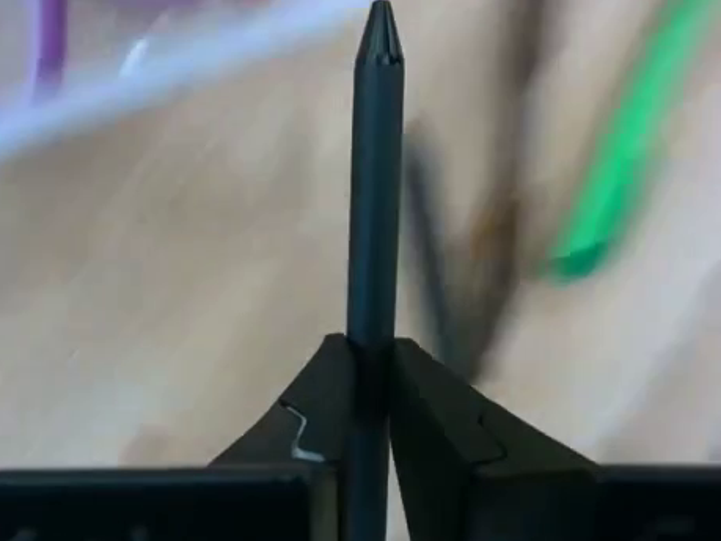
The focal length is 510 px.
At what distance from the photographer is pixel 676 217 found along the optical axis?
173 millimetres

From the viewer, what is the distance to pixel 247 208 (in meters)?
0.13

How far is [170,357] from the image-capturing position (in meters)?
0.13

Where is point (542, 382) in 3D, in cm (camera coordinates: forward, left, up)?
(16.5, -5.7, -3.6)

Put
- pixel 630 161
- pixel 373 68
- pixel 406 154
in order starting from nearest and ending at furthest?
pixel 373 68, pixel 406 154, pixel 630 161

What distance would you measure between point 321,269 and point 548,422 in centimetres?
9.0

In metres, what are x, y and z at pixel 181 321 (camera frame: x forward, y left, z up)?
(0.133, 0.048, -0.014)

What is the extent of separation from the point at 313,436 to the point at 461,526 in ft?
0.07

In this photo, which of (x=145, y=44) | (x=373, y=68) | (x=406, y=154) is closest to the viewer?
(x=373, y=68)

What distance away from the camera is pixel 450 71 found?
0.15m

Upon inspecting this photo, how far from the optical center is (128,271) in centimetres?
12.8

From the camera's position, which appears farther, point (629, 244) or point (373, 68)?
point (629, 244)

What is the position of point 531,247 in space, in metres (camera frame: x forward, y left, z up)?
(0.159, -0.052, 0.007)

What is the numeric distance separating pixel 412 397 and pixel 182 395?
8.1 cm

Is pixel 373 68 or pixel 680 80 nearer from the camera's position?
pixel 373 68

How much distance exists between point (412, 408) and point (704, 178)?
0.15 meters

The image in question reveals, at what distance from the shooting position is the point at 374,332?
0.10 m

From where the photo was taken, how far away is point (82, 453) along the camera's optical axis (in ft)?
0.42

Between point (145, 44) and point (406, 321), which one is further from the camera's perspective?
point (406, 321)

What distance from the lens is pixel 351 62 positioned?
138 mm

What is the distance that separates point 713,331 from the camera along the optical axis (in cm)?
18.2

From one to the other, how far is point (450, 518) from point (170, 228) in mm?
100

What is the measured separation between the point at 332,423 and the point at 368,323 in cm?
3.3
